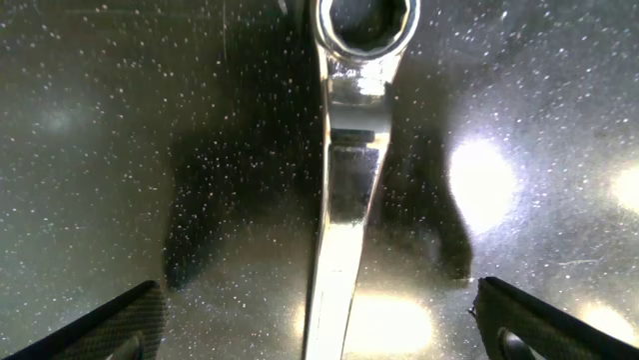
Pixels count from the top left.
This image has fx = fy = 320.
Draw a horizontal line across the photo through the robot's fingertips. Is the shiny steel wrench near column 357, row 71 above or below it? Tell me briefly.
The shiny steel wrench near column 357, row 71 appears above the robot's fingertips in the photo.
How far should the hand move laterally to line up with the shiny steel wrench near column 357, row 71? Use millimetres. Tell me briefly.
9 mm right, more or less.
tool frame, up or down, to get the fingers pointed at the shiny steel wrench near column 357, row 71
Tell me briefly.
Move up.
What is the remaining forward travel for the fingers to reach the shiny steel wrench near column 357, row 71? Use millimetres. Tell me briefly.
Roughly 5 mm ahead of the tips.
